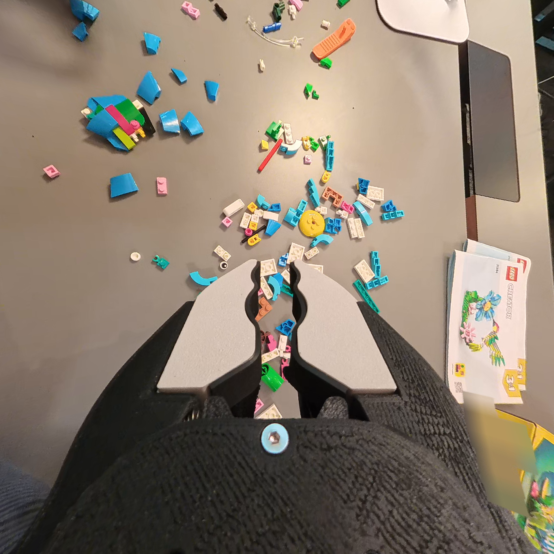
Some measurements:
Q1. Distance from camera to the spot at pixel (425, 168): does it exceed 10 cm? (yes/no)
A1. Yes.

Q2. need distance the spot at pixel (235, 82) to the spot at pixel (237, 273)
Give it in centimeters. Number only.
A2. 26.4

Q3. i need the depth for the spot at pixel (344, 329)
Give it in centimeters. Number only.
A3. 8.2

